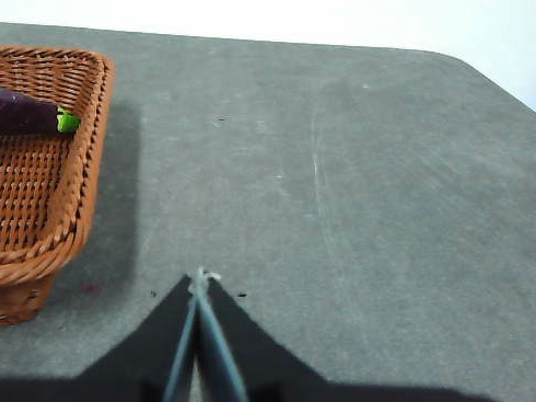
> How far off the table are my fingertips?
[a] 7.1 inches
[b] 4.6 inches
[b]
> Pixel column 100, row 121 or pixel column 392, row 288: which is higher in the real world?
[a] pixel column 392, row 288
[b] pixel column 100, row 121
[b]
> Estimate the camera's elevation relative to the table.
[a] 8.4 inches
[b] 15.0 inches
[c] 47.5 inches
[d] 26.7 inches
[a]
